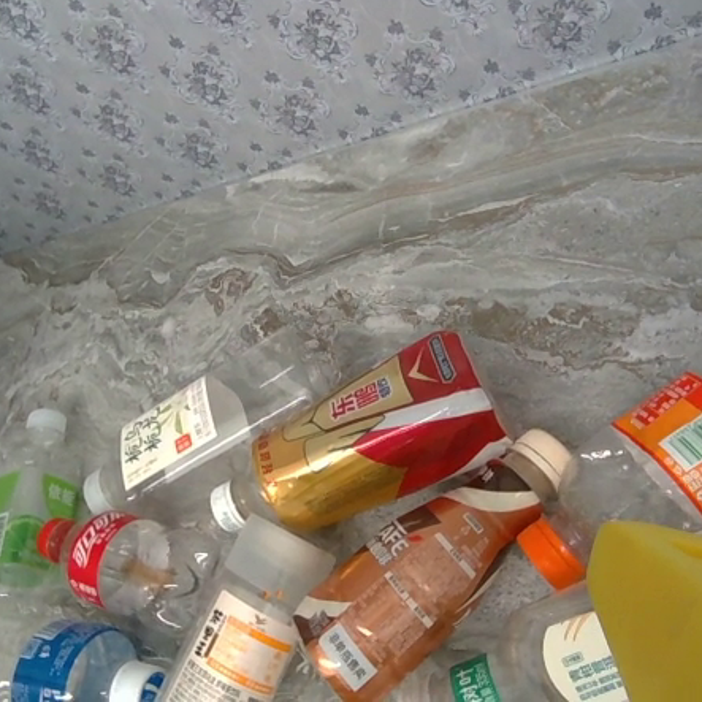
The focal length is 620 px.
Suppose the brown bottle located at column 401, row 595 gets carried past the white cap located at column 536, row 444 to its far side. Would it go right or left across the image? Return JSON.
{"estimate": "right"}

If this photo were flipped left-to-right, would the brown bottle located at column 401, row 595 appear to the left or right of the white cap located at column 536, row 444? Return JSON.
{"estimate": "right"}

